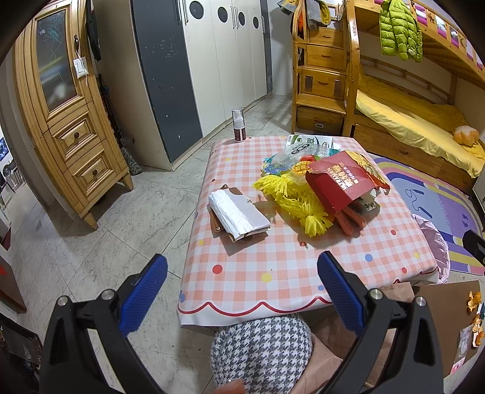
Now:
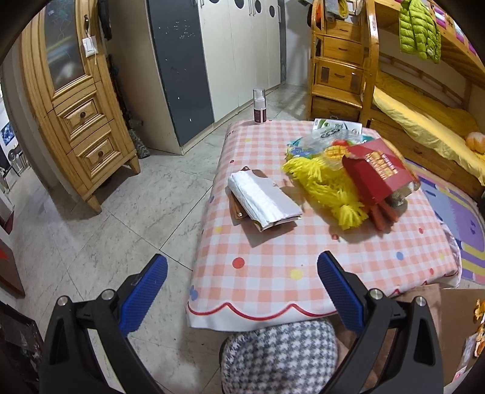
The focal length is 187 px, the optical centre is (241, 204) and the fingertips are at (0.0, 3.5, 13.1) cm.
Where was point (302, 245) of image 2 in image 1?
[272, 252]
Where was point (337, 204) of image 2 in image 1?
[303, 215]
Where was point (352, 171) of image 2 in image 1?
[314, 185]
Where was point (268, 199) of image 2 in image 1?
[241, 214]
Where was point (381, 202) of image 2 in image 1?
[345, 210]
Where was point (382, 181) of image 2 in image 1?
[342, 192]
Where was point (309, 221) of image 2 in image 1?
[280, 231]
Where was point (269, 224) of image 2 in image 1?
[240, 236]
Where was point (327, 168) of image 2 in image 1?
[294, 183]
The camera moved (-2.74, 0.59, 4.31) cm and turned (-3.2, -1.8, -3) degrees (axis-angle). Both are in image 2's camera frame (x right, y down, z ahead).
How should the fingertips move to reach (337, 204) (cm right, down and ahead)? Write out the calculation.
Same point in image 1: (303, 215)
Lens distortion: too large to triangulate
Estimated depth ≈ 22.6 cm
Right of the camera ≈ 12.7 cm
Down from the camera ≈ -0.1 cm
Offset = (right, down, depth) - fingertips = (12.7, -0.1, 22.6) - (0.0, 3.5, 13.1) = (12.7, -3.6, 9.5) cm
Would the fingertips close on that exact spot? no
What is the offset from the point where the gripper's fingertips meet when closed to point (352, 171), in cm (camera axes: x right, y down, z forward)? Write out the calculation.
Same point in image 1: (314, 185)
Lens distortion: too large to triangulate
Estimated depth ≈ 20.8 cm
Right of the camera ≈ 14.3 cm
Down from the camera ≈ -4.2 cm
Offset = (right, down, depth) - fingertips = (14.3, -4.2, 20.8) - (0.0, 3.5, 13.1) = (14.3, -7.7, 7.7) cm
Would the fingertips close on that exact spot? no
